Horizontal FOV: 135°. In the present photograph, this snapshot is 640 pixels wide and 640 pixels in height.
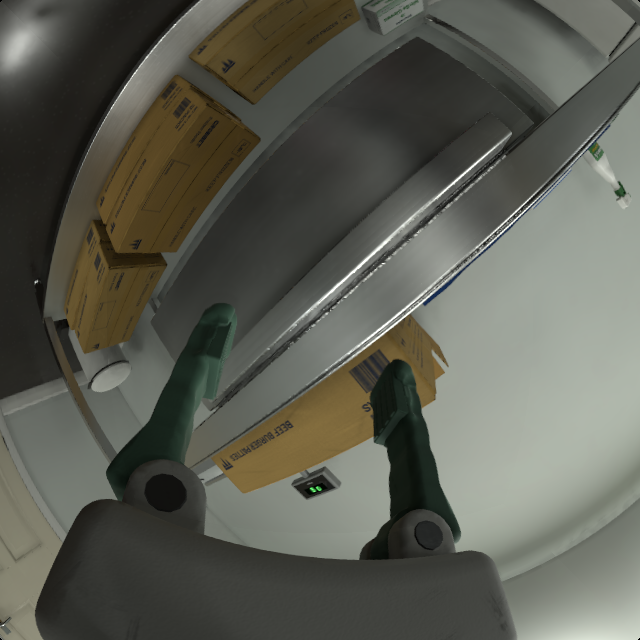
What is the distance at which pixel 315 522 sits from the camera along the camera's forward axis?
44.78 inches

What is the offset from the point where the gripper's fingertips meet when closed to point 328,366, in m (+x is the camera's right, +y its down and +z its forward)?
(0.013, 0.022, 0.102)

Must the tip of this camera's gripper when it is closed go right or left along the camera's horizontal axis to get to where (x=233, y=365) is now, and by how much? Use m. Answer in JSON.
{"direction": "left", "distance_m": 0.073}

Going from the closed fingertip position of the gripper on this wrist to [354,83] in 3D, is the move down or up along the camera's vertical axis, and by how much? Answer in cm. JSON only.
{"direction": "up", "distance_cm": 24.1}

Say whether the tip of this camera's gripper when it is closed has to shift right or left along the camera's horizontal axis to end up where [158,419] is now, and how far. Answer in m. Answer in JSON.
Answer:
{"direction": "left", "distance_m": 0.037}

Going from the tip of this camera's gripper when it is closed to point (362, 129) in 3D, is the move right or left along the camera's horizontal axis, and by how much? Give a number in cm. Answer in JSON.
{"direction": "right", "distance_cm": 4.3}

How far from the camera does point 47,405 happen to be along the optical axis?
997mm

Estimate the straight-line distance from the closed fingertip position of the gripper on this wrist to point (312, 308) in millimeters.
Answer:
74

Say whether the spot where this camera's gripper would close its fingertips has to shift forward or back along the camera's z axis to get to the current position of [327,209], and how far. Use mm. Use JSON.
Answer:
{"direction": "forward", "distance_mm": 84}

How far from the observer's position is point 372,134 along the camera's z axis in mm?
193

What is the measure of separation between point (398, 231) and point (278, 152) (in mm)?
144

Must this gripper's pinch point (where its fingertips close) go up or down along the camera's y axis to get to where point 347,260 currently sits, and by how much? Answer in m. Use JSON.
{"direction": "up", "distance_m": 0.061}

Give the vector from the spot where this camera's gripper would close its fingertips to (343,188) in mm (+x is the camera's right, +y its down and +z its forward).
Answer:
(26, -130, 76)

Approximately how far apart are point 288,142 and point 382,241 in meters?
0.14

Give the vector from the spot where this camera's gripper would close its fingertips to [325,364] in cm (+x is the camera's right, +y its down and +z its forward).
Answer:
(1.1, 2.0, 10.3)

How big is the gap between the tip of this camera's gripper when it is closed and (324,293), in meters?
0.07

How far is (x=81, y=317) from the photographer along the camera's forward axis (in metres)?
0.63

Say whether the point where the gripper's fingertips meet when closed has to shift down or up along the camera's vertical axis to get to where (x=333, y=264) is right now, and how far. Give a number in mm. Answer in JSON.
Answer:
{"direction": "up", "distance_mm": 59}

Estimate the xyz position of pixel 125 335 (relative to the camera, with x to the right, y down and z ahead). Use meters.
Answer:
(-0.706, 0.056, 0.810)

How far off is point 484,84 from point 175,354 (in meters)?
0.45
